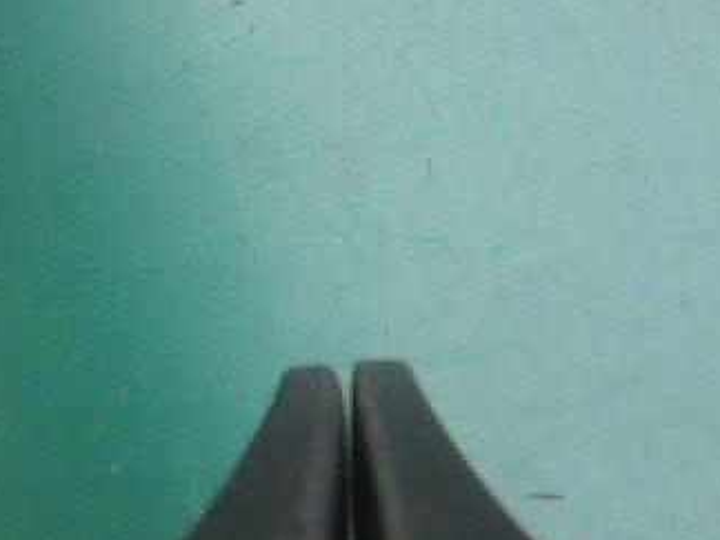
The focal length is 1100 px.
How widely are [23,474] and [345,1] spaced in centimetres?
16.9

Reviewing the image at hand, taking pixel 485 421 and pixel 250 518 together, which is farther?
pixel 485 421

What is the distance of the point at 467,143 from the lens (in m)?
0.320

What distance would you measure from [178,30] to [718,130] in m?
0.166

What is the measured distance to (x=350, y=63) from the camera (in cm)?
33.3

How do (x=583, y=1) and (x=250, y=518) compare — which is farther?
(x=583, y=1)

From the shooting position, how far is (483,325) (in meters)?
0.298

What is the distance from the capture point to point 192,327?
0.301 m

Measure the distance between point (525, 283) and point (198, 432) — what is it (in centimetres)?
9.6

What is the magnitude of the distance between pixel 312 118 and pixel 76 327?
0.297 feet

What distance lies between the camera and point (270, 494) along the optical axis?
90mm

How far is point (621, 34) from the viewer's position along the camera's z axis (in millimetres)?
334

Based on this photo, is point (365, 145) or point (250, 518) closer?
point (250, 518)

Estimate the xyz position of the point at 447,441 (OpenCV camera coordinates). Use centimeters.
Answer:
(0.8, 1.5, 10.0)

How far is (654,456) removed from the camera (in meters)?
0.283

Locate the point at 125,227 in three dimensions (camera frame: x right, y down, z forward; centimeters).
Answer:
(-6.7, -1.2, 31.4)

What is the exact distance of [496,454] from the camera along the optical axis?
0.284 metres

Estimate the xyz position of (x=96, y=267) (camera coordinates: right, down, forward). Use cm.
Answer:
(-7.4, -0.1, 31.0)

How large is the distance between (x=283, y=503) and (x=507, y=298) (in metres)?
0.216

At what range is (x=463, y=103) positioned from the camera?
0.326 meters

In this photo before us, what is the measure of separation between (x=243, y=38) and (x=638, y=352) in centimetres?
15.1
